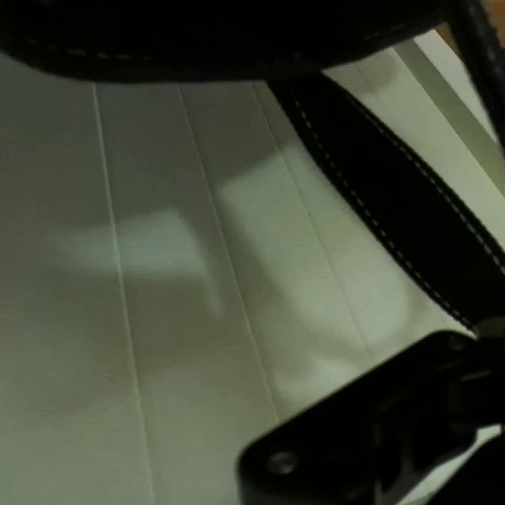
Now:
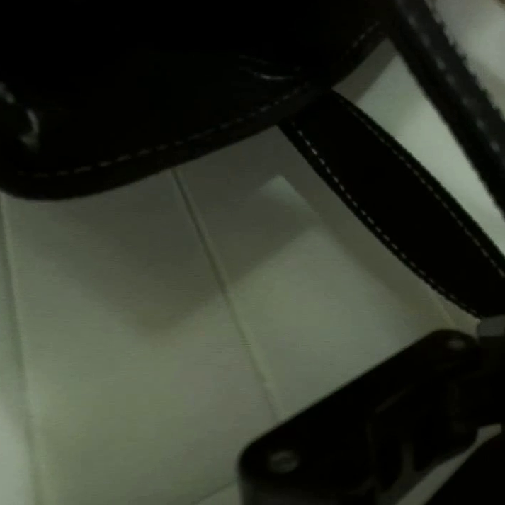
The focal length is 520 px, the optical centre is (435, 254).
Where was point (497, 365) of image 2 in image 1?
on the gripper
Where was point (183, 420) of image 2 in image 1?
out of view
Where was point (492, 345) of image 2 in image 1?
on the gripper
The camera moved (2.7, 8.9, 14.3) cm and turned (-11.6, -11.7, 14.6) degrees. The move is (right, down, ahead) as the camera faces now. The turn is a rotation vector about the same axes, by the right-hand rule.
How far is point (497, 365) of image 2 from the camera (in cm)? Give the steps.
Match in image 1: it moves with the camera, so can't triangulate
Depth ≈ 12.2 cm
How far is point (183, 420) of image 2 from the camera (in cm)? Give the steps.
Match in image 1: out of view, so can't triangulate
Depth ≈ 21.5 cm
